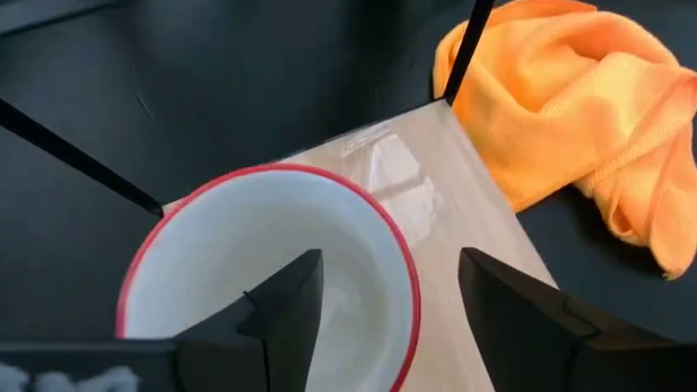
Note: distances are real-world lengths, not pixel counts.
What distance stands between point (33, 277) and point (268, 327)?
29.1cm

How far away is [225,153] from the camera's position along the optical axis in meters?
0.29

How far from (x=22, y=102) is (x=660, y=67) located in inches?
19.58

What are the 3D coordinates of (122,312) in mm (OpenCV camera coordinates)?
(-63, 33, 103)

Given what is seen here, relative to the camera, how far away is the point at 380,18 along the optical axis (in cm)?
33.9

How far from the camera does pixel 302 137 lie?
295 millimetres

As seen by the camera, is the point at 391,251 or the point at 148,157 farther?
the point at 148,157

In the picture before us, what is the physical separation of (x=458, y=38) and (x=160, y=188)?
0.867 ft

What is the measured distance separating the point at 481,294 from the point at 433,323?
0.12 metres

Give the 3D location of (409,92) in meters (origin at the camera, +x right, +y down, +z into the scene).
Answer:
(0.051, -0.087, 0.308)

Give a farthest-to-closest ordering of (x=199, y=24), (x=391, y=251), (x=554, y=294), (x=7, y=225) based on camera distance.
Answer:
(x=199, y=24), (x=7, y=225), (x=391, y=251), (x=554, y=294)

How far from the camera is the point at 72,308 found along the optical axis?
0.822ft

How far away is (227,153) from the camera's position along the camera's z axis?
29.2 centimetres

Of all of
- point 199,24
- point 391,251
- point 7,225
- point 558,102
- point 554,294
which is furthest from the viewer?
point 199,24

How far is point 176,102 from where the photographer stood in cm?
31.1

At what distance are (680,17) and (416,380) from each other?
39.7cm

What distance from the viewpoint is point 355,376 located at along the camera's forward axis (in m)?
0.10

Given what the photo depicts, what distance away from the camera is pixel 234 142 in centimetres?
29.5

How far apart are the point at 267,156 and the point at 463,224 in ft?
0.52

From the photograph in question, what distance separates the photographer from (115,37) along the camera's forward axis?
13.34 inches

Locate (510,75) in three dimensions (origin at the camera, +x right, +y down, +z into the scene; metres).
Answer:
(0.121, -0.090, 0.271)

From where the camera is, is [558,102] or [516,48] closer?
[558,102]

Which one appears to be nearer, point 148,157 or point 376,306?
point 376,306
